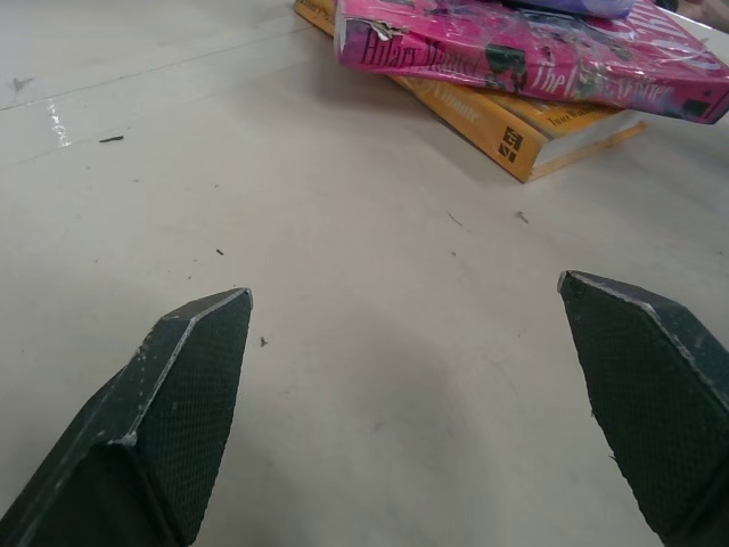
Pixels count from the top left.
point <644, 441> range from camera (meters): 0.072
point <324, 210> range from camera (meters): 0.186
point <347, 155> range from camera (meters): 0.217
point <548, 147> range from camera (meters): 0.231
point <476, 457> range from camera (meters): 0.124
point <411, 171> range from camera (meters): 0.219
